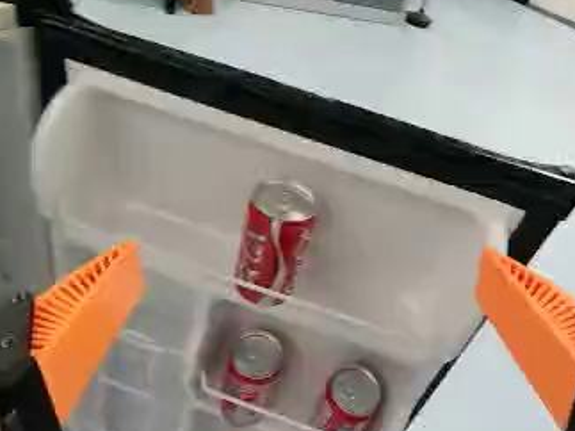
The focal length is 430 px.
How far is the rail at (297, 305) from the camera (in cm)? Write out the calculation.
Actual size ~ 34.1 cm
Edge pixels: (61, 218), (432, 355)
Apparent size = sqrt((432 - 61)**2 + (355 - 218)**2) = 395 px
Depth = focal length * actual size / apparent size = 430 * 34.1 / 395 = 37.1 cm
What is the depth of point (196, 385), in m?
0.458
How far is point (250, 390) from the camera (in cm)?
43.0
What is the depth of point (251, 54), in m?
2.650
